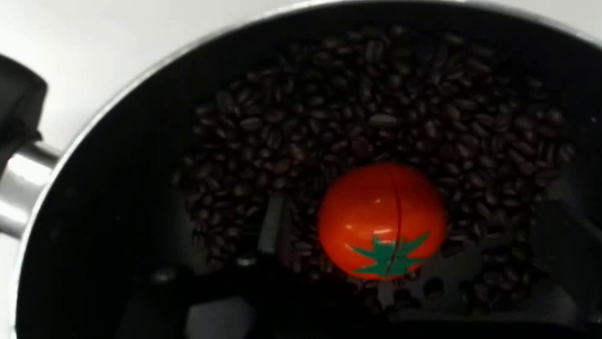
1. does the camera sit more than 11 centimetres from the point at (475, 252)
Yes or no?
Yes
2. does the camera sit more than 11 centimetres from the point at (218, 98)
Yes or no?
Yes
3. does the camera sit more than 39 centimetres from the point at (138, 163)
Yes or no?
No
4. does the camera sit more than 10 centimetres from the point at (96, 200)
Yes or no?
Yes
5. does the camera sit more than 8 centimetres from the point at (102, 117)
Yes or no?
Yes
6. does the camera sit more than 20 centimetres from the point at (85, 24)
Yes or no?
Yes
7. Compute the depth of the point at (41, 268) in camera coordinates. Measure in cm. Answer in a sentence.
The depth is 16.6 centimetres.
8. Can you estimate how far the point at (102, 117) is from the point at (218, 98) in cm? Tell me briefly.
8.9 centimetres
